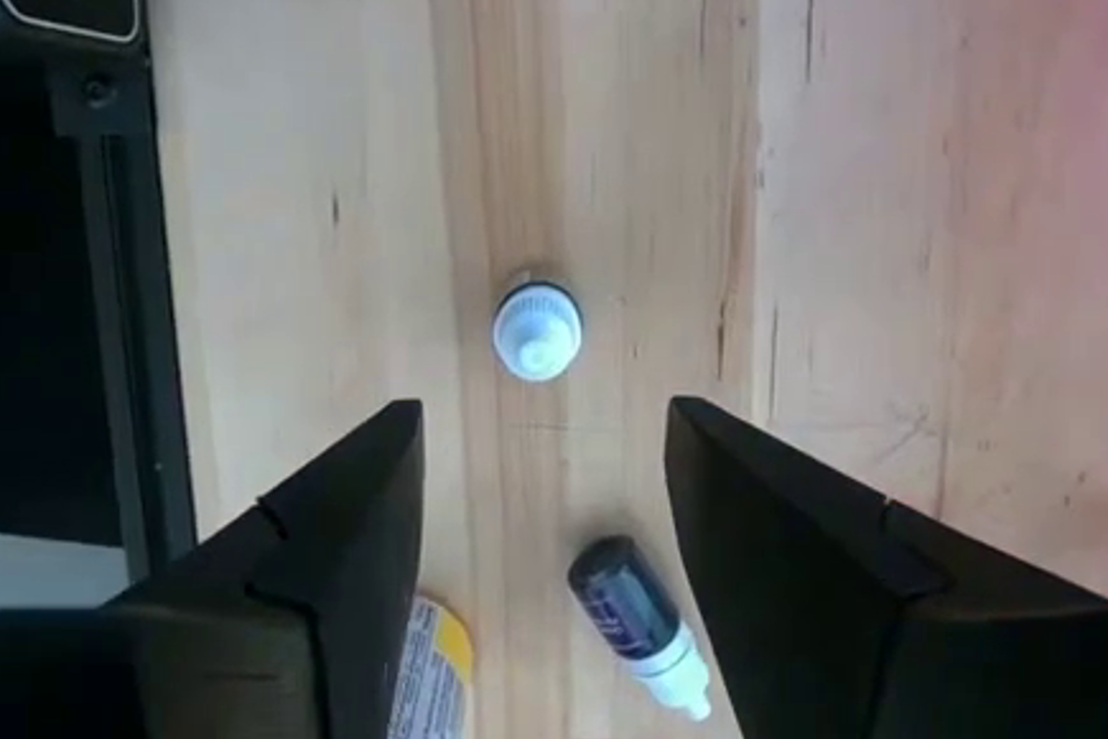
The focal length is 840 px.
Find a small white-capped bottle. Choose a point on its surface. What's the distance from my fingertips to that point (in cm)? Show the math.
Where the fingertips would meet: at (567, 442), depth ~ 10.9 cm
Small white-capped bottle: at (533, 332), depth ~ 16.0 cm
Forward = object depth - fingertip depth = 16.0 - 10.9 = 5.1 cm
Right of the fingertips ~ -0.2 cm
Down from the fingertips ~ -1.2 cm
Total distance = sqrt(forward**2 + right**2 + down**2) = sqrt(5.1**2 + (-0.2)**2 + (-1.2)**2) = 5.2 cm
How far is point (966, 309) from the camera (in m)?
0.191
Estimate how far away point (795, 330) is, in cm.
19.5
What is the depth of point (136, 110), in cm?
19.6
